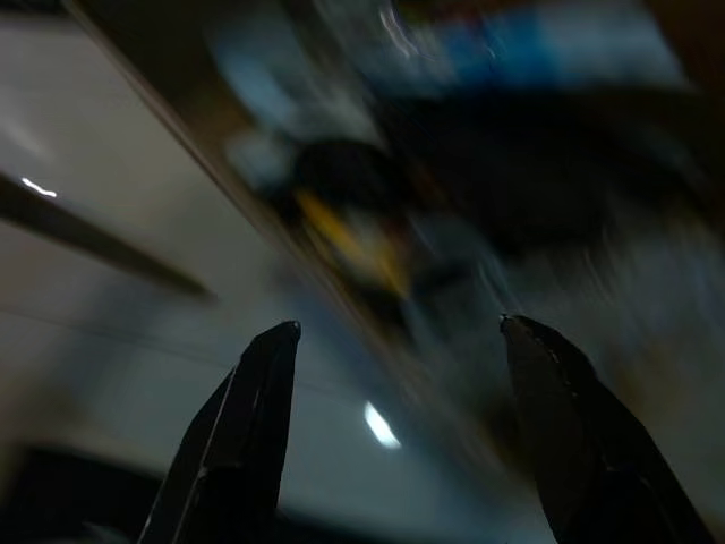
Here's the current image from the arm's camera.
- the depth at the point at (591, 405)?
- 8 cm
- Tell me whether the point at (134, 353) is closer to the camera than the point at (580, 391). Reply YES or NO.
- NO
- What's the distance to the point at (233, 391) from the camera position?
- 8 cm
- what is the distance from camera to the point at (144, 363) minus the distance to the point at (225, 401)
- 74 cm
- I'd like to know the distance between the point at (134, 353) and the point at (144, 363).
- 3 cm
